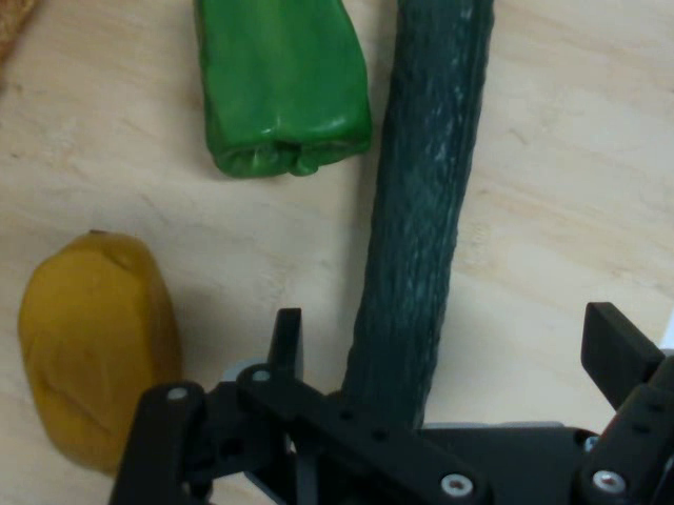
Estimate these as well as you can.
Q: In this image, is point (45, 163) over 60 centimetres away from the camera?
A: no
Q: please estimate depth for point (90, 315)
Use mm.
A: 224 millimetres
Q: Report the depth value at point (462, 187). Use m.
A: 0.254 metres
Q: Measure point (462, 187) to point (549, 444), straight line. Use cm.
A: 15.3 centimetres
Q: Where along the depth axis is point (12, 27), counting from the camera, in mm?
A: 263 millimetres
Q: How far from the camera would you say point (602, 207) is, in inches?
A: 11.1 inches
